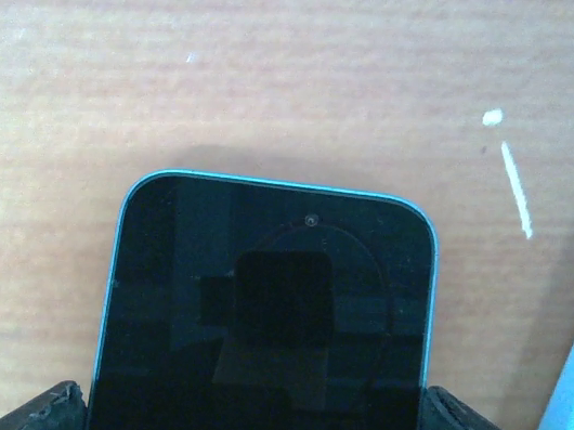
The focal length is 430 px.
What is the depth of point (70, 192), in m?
0.112
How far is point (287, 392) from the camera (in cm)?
8.8
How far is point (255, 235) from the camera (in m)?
0.092
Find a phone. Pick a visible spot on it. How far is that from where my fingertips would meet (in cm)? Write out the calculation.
Where the fingertips would meet: at (250, 402), depth ≈ 9.6 cm
Phone: at (262, 360), depth ≈ 8.9 cm
Forward = object depth − fingertip depth = 8.9 − 9.6 = -0.7 cm
Right of the fingertips ≈ 0.2 cm
Down from the fingertips ≈ -1.1 cm
Straight-line distance = √(forward² + right² + down²) = √((-0.7)² + 0.2² + (-1.1)²) = 1.3 cm
